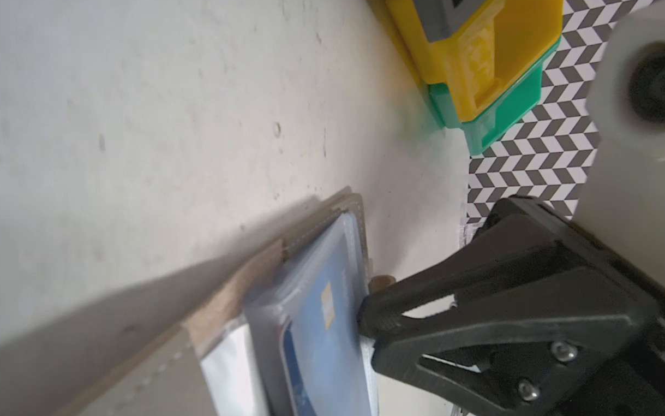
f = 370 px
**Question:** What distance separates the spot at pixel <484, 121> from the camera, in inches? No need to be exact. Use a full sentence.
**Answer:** Seen from the camera, the spot at pixel <484, 121> lies at a depth of 12 inches.

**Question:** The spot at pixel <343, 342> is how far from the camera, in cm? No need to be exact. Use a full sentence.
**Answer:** Looking through the camera, the spot at pixel <343, 342> is about 11 centimetres away.

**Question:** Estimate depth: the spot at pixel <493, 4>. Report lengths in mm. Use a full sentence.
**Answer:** The camera sees the spot at pixel <493, 4> at a depth of 160 millimetres.

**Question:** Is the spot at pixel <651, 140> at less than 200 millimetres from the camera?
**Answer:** Yes

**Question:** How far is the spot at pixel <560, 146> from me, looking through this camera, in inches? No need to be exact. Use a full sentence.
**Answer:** In this image, the depth of the spot at pixel <560, 146> is roughly 28 inches.

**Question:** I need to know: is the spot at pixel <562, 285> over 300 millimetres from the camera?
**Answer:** No

